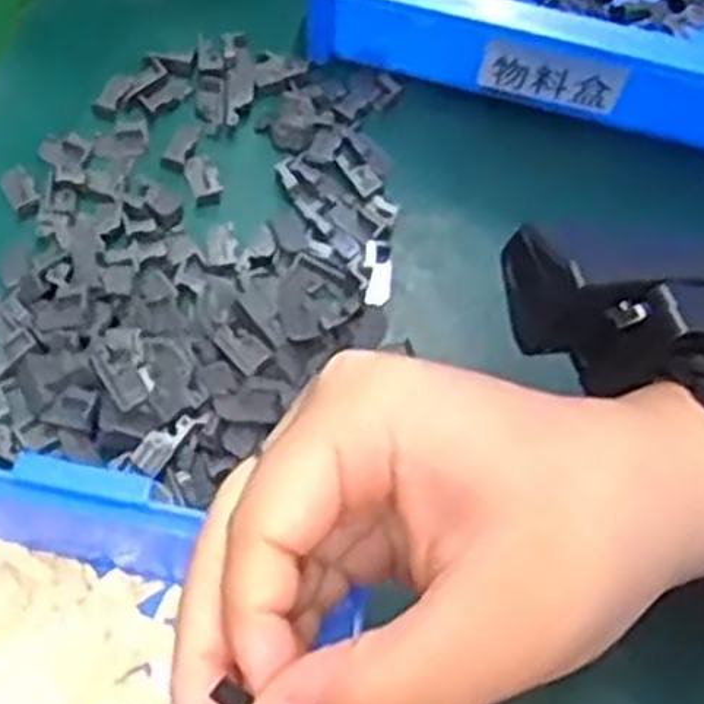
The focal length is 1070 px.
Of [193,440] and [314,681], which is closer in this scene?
[314,681]

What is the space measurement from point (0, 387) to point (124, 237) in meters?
0.07

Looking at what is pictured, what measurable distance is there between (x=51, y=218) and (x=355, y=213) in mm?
113

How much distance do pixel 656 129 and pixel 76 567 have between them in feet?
0.84

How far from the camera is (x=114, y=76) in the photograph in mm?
416

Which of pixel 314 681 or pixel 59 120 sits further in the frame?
pixel 59 120

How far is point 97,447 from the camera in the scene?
0.35 metres

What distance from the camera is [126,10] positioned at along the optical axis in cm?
43.9

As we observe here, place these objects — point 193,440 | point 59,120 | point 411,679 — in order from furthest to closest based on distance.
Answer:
point 59,120 > point 193,440 > point 411,679

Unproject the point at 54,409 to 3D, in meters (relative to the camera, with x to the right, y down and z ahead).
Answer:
(-0.099, 0.019, 0.353)

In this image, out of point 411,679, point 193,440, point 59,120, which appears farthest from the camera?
point 59,120

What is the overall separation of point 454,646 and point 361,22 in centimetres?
24.4

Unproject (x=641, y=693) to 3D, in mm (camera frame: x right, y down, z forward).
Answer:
(84, 99, 351)

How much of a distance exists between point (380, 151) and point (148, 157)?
0.294 feet

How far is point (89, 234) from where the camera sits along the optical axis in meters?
0.38

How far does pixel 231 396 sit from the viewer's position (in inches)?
13.81

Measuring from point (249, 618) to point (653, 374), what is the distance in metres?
0.12

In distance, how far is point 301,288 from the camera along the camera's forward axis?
1.233 ft

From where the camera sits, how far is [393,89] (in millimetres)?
420

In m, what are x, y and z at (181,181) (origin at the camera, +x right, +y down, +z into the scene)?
(-0.065, -0.065, 0.397)

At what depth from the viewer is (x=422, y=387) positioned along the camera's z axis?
23.5 centimetres

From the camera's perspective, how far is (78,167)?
395mm
